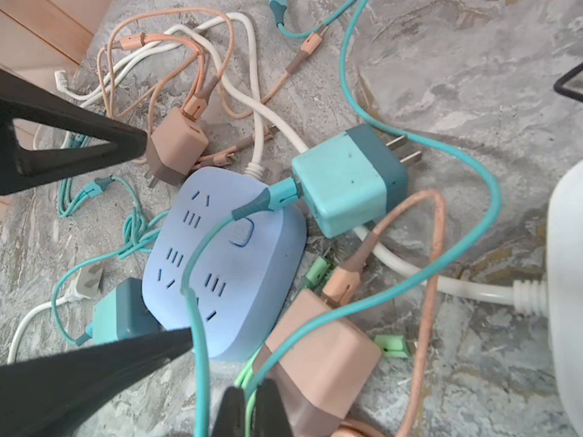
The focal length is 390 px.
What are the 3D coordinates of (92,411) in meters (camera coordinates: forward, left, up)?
(0.138, 0.072, -0.065)

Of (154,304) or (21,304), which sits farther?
(21,304)

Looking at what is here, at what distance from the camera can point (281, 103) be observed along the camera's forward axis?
28.1cm

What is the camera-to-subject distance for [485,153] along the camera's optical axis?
19.6 cm

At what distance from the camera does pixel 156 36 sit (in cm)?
41.0

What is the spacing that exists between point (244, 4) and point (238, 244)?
0.239 m

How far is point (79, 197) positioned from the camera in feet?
1.258

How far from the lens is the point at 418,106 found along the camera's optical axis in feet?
0.728

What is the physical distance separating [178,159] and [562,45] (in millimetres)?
235

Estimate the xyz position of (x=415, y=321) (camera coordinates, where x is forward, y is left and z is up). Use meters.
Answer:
(0.191, -0.054, -0.043)

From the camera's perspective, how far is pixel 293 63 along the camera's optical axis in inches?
10.91

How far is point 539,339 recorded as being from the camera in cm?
16.6

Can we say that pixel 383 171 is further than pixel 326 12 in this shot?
No

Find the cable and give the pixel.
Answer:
(256, 204)

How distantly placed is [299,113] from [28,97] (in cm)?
16.8

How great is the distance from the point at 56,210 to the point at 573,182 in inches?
18.50

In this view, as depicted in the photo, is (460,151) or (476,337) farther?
(460,151)

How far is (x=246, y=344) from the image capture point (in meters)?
0.211
